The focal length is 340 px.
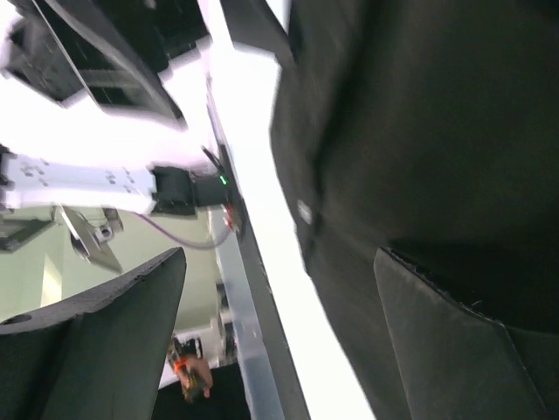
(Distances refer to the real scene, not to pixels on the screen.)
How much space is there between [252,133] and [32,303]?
1.98m

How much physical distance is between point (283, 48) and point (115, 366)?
0.724 feet

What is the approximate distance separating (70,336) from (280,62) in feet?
0.75

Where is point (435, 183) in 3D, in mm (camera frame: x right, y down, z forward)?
(60, -10, 135)

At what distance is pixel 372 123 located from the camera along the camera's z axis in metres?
0.16

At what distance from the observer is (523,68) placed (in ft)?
0.32

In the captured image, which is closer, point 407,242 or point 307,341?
point 407,242

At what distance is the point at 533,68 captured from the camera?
95mm

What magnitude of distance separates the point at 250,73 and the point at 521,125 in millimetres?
393

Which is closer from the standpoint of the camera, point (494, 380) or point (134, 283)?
point (494, 380)

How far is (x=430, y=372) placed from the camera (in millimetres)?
95

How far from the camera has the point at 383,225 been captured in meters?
0.17

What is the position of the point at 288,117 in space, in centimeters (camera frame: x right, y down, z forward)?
(0.5, -7.2, 27.2)

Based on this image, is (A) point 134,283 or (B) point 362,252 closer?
(A) point 134,283

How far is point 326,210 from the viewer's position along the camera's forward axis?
0.21 meters

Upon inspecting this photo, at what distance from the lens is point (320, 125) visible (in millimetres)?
208

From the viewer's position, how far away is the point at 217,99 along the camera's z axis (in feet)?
2.29
